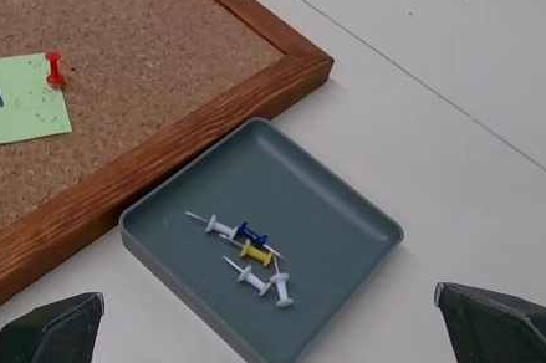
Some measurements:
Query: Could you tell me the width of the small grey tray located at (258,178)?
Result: Roughly 9.0 cm
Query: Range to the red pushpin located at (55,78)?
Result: Roughly 22.2 cm
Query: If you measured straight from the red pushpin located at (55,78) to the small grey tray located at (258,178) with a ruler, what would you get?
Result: Roughly 10.3 cm
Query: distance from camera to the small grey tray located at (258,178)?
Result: Roughly 23.0 cm
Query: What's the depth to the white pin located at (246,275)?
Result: Roughly 20.5 cm
